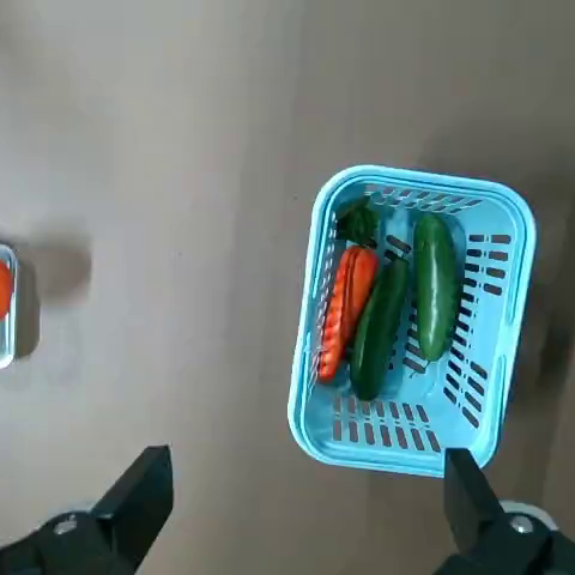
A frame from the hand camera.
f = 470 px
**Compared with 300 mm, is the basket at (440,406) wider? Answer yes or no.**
No.

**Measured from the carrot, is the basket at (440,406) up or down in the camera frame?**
Down.

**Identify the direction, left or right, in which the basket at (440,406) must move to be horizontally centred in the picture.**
Left.

